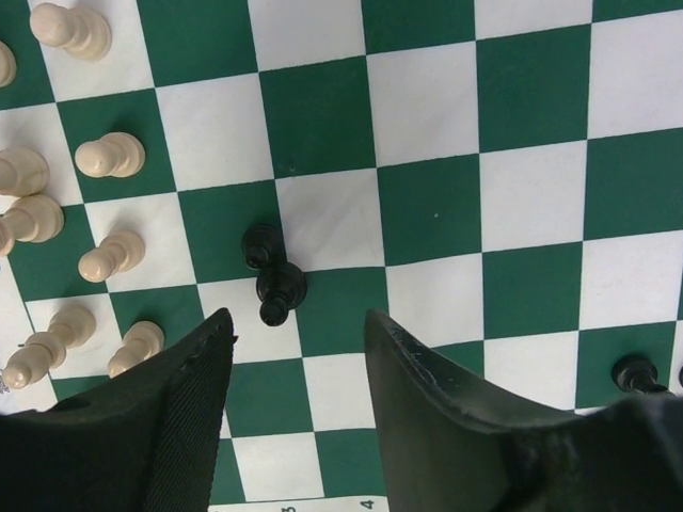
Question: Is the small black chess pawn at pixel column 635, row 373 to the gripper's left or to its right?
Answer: right

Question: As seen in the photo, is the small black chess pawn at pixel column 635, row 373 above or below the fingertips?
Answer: below

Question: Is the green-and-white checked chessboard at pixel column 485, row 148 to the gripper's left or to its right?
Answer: right

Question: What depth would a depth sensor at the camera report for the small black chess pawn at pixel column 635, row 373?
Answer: 7.1 inches

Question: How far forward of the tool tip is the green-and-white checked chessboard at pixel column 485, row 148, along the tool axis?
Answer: 2.1 inches

